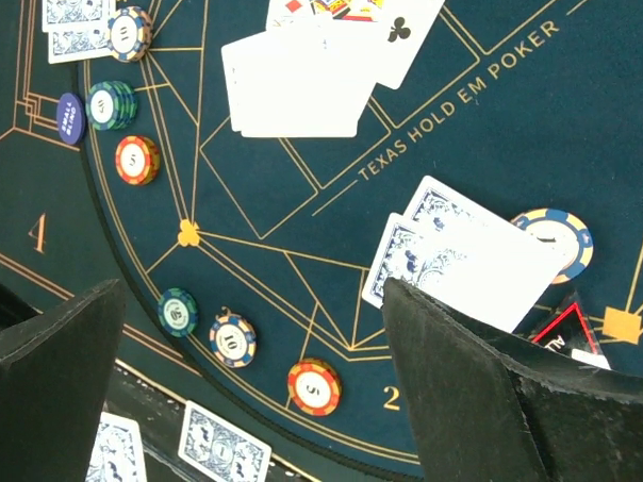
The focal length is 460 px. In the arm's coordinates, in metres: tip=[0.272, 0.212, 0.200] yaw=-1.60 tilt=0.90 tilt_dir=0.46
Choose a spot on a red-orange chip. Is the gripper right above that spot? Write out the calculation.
Red-orange chip: pixel (137, 156)
Where the gripper would land: (391, 262)
Gap right in the picture ≈ -0.204 m
Gap up in the picture ≈ 0.079 m
Picture right, in the arm's axes = (cos(yaw), sin(yaw)) = (cos(-1.60), sin(-1.60)) = (-0.029, -1.000)
Picture up, in the arm's axes = (-sin(yaw), cos(yaw)) = (1.000, -0.029)
Move = gap right * picture right + gap up * picture up = -0.204 * (-0.029, -1.000) + 0.079 * (1.000, -0.029) = (0.085, 0.202) m
Target = tip + move = (0.272, 0.212) + (0.085, 0.202) = (0.357, 0.414) m
Length of the move = sqrt(0.085^2 + 0.202^2) = 0.219 m
Lined up (within 0.02 m)? 0.219 >= 0.02, so no
